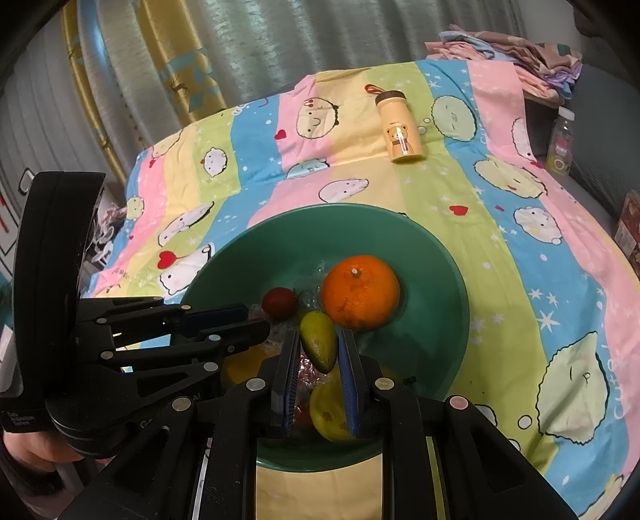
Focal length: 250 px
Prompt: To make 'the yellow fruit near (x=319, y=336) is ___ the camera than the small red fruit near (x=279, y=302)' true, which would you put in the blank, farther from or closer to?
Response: Closer to

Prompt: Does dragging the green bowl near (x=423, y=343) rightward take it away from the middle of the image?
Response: Yes

